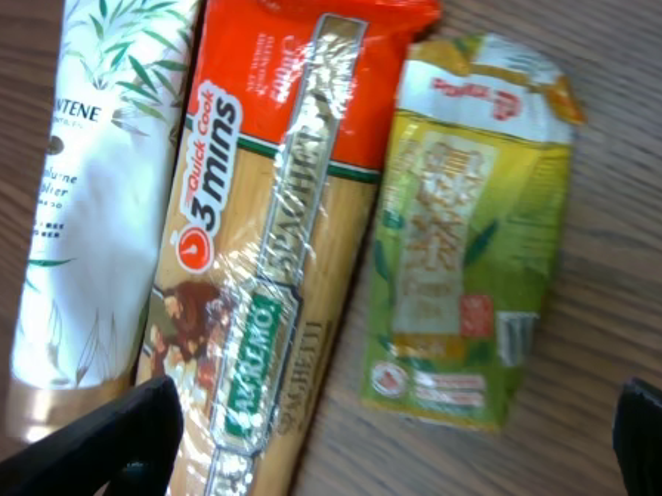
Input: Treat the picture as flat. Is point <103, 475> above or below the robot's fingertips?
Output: below
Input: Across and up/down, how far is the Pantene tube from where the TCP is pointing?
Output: left: 10.5 centimetres, up: 7.4 centimetres
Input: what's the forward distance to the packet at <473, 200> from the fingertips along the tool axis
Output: 7.7 centimetres
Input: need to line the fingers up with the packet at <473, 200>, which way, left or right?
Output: right
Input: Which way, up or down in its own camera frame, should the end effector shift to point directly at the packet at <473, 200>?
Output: up
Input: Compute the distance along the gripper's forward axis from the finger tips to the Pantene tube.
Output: 13.5 centimetres
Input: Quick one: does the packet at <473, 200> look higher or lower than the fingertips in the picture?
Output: higher
